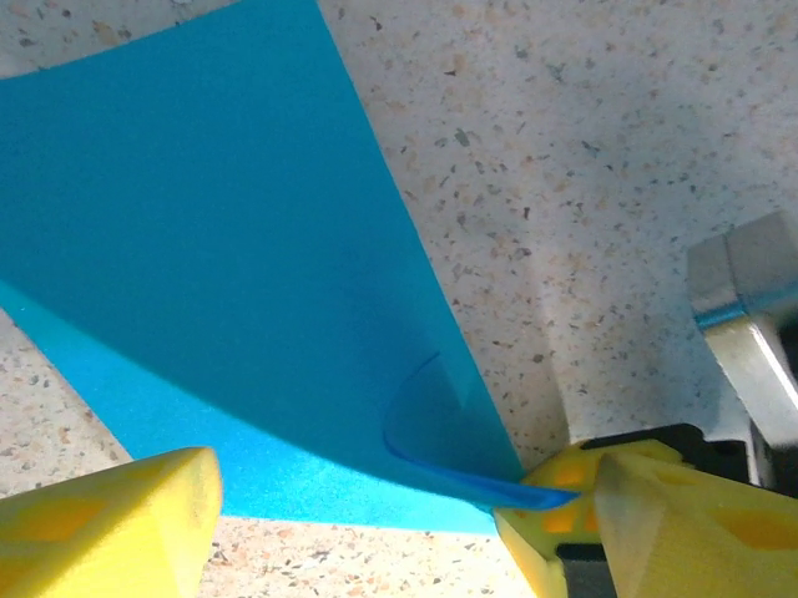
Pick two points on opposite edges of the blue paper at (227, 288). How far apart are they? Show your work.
Real span ≈ 14.2 cm
Opposite edges: (106, 54), (348, 522)
Span in the image = sqrt((348 - 106)^2 + (522 - 54)^2) = 527 px
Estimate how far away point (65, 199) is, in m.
0.106
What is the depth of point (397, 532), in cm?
16.3
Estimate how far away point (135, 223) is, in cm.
11.1
